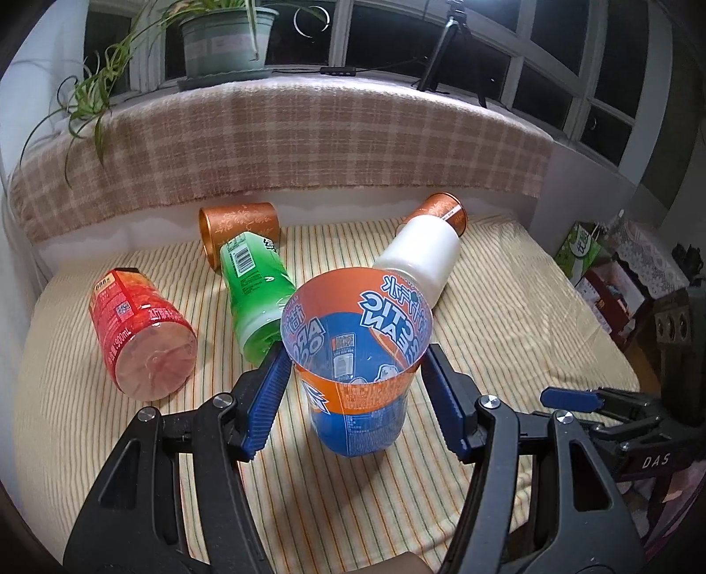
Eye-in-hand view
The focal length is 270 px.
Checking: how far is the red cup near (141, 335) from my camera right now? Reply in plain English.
Roughly 142 mm from the viewpoint.
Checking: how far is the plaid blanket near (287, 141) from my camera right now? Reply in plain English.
Around 279 mm.
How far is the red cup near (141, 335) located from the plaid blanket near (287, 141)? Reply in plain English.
About 250 mm, straight-line.
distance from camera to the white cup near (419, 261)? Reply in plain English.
I'd estimate 240 mm.
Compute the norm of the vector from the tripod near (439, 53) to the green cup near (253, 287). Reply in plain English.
About 422 mm apart.
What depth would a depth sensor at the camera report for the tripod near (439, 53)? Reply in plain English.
Roughly 294 mm from the viewpoint.
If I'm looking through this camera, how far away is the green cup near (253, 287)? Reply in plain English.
It's 205 mm away.
